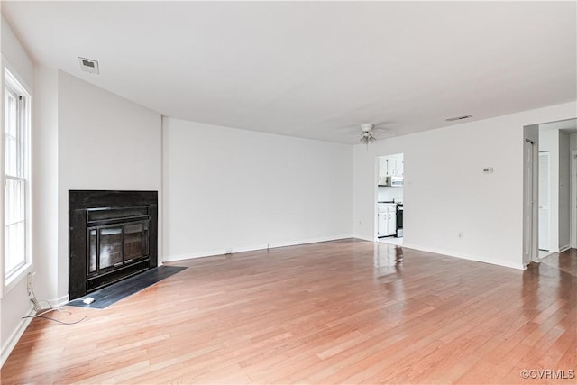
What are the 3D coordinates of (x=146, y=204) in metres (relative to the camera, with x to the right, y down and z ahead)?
(-2.18, 0.18, 4.27)

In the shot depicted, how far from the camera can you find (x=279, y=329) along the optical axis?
249 cm

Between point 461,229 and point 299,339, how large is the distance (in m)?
4.32

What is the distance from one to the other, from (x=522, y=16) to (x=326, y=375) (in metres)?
2.86

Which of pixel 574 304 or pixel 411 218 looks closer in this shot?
pixel 574 304

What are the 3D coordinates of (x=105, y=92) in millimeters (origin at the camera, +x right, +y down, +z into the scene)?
(-2348, -1287, 3578)

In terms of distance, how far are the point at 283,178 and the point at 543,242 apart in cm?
565

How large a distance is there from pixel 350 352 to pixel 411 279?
2.17m

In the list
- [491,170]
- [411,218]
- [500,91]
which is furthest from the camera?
[411,218]

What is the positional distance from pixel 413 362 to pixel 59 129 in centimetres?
404

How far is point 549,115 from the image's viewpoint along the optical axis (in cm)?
412

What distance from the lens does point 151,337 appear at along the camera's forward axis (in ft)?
7.72

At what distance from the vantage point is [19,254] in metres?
2.57

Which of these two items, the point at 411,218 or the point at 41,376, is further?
the point at 411,218

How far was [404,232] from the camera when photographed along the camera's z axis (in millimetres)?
6219

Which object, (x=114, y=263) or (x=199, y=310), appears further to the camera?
(x=114, y=263)

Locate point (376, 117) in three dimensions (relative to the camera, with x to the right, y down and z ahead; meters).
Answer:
(1.49, -1.27, 4.71)

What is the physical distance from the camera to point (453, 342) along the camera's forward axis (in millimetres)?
2273

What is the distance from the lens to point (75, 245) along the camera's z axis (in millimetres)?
3162

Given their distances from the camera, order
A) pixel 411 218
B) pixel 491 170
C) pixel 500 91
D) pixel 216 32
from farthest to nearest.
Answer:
1. pixel 411 218
2. pixel 491 170
3. pixel 500 91
4. pixel 216 32

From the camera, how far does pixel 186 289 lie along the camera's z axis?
3.49 m

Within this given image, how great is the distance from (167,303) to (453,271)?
407 cm

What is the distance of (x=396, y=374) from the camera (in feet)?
6.17
